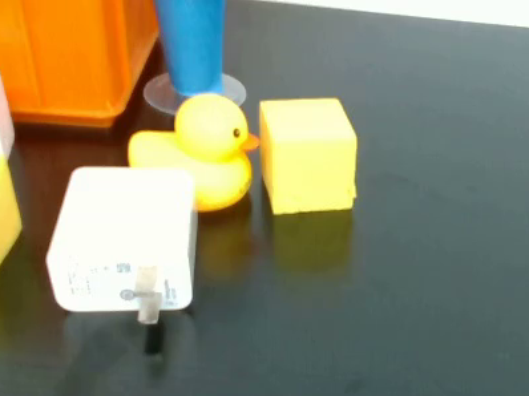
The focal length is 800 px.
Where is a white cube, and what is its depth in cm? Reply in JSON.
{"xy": [128, 221], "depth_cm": 30.6}
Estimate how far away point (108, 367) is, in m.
0.292
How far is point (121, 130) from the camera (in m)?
0.413
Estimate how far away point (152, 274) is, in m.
0.302
